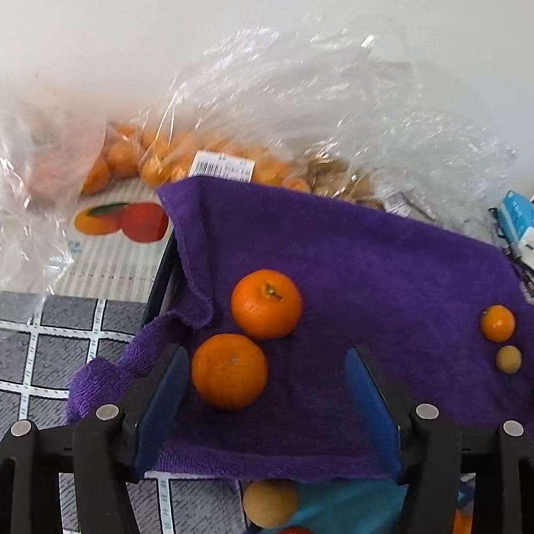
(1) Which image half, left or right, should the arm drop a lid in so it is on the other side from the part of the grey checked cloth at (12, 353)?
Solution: right
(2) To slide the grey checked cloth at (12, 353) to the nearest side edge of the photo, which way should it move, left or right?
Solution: left
